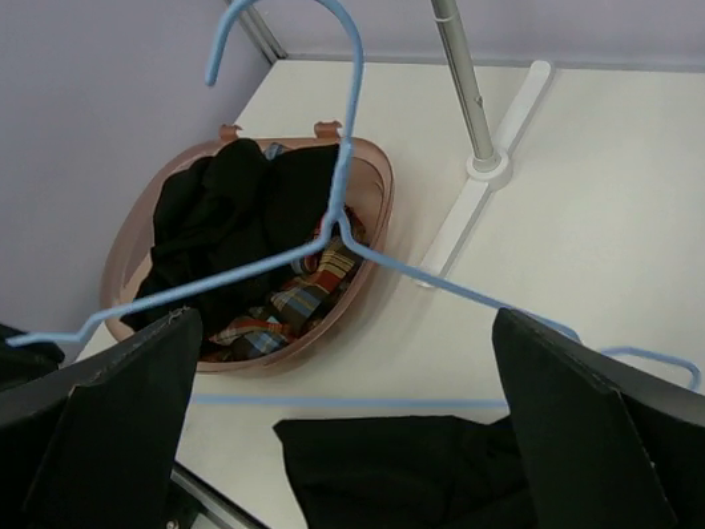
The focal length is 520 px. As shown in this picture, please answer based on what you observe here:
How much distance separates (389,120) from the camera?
826mm

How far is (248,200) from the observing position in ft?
1.938

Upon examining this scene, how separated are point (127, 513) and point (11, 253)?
0.809 meters

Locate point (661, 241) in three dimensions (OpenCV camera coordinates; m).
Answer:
(0.337, -0.025, 0.563)

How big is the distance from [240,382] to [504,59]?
0.619 meters

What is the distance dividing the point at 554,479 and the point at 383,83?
0.846 m

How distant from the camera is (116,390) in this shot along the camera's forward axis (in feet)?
0.321

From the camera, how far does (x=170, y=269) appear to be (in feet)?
2.043

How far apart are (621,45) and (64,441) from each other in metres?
0.800

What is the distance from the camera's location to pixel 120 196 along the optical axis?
88.0 cm

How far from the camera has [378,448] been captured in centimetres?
52.5

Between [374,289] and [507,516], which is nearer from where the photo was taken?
[507,516]

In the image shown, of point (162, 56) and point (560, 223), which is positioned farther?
point (162, 56)

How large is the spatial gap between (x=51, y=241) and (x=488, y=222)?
2.169 feet

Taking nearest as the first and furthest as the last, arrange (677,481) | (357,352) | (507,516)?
(677,481) → (507,516) → (357,352)

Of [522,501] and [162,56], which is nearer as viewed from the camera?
[522,501]

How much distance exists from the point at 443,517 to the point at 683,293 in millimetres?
332

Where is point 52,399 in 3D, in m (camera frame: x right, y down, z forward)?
(-0.049, 0.022, 0.084)

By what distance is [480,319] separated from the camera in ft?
1.978

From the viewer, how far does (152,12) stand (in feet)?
2.753

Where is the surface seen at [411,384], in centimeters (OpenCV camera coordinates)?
(6.7, 13.7, 59.9)

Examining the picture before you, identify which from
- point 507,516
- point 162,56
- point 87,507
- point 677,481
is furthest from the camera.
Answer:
point 162,56

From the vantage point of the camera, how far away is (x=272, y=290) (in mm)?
606
